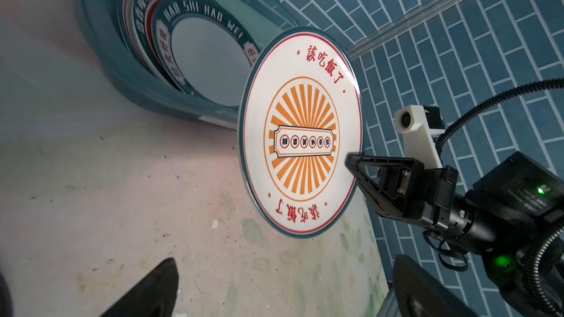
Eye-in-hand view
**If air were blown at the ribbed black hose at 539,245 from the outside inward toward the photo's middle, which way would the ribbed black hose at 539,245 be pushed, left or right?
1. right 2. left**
2

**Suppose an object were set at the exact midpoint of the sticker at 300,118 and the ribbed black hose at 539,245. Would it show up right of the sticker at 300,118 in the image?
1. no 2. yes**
2

